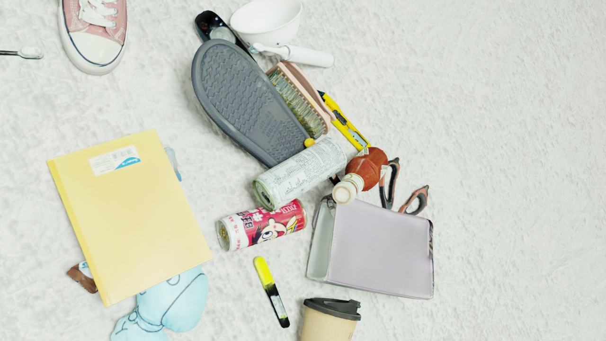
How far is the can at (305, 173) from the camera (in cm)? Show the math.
Opposite edges: (257, 199), (341, 148)
Physical size across the line of sight ~ 15.1 cm
Apparent size = sqrt((341 - 257)**2 + (199 - 148)**2) = 98 px
Focal length ~ 430 px
Depth = focal length * physical size / apparent size = 430 * 15.1 / 98 = 66.3 cm
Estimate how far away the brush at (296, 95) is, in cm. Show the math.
Opposite edges: (276, 63), (327, 133)
Physical size across the line of sight ~ 14.5 cm
Apparent size = sqrt((327 - 276)**2 + (133 - 63)**2) = 87 px
Depth = focal length * physical size / apparent size = 430 * 14.5 / 87 = 71.7 cm
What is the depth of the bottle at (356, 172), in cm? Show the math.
Opposite edges: (335, 201), (384, 152)
Physical size across the line of sight ~ 11.5 cm
Apparent size = sqrt((384 - 335)**2 + (201 - 152)**2) = 69 px
Depth = focal length * physical size / apparent size = 430 * 11.5 / 69 = 71.7 cm
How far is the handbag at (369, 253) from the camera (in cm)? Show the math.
Opposite edges: (311, 237), (433, 258)
Physical size across the line of sight ~ 20.7 cm
Apparent size = sqrt((433 - 311)**2 + (258 - 237)**2) = 124 px
Depth = focal length * physical size / apparent size = 430 * 20.7 / 124 = 71.8 cm
